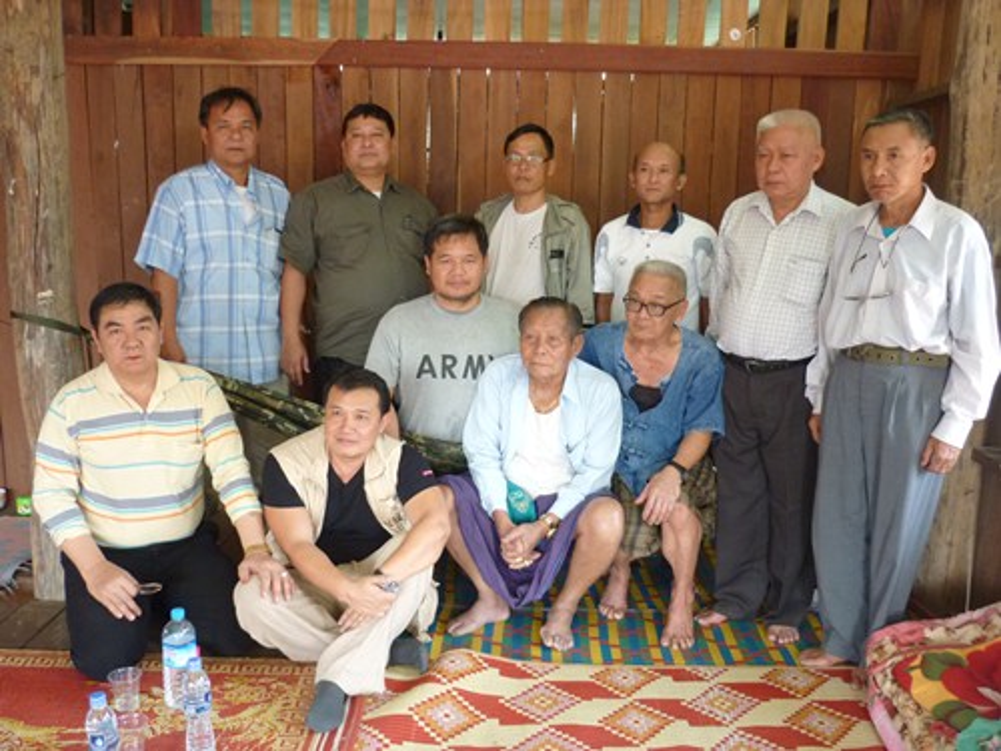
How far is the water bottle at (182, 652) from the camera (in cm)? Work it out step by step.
Endpoints: (180, 607), (180, 710)
Physical size ≈ 27.2 cm
Size in pixels = 710 - 607 = 103 px
Focal length ≈ 950 px
Distance from the camera = focal length * physical size / size in pixels = 950 * 27.2 / 103 = 250.9 cm
